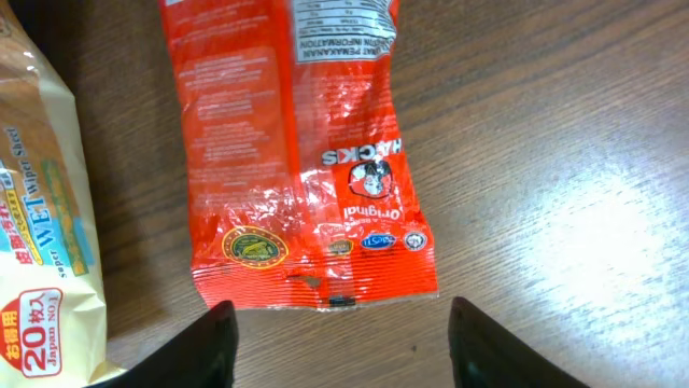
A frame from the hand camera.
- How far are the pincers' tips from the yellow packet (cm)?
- 14.7 centimetres
